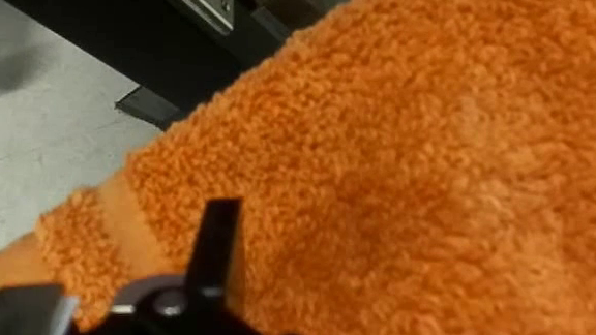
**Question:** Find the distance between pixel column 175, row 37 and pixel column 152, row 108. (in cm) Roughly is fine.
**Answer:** 23 centimetres

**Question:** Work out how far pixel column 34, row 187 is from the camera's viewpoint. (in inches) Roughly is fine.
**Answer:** 40 inches

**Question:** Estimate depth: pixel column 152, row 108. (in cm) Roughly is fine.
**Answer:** 70 centimetres

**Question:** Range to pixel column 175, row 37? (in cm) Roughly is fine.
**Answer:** 48 centimetres

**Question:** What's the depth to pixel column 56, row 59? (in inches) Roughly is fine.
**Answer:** 42 inches

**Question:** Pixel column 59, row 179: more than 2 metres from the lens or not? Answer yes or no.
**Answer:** no

